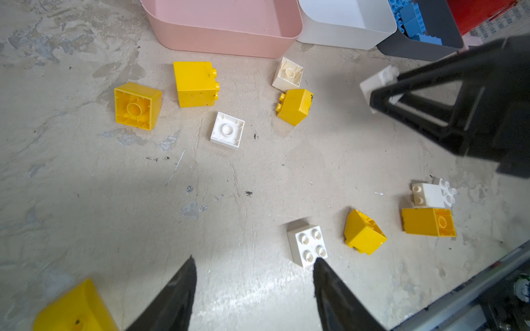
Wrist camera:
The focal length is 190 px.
Prompt: Which side of the photo, bottom or top, should a crop start from so that the yellow brick located at [197, 86] disappears before the white lego located at [306, 240]?
Response: Top

Prompt: To crop the yellow brick located at [197, 86] out of this picture while leaving the white lego located at [306, 240] in, which edge, left or right, should the crop come from?
Response: Left

Prompt: If the image is read out row by row starting from the top, is the yellow brick located at [197, 86] reached before the white lego located at [306, 240]?
Response: Yes

Prompt: Nudging the white lego located at [306, 240] sideways with fingers on its right side in the camera's view: away from the gripper or toward the gripper?
Response: Toward the gripper

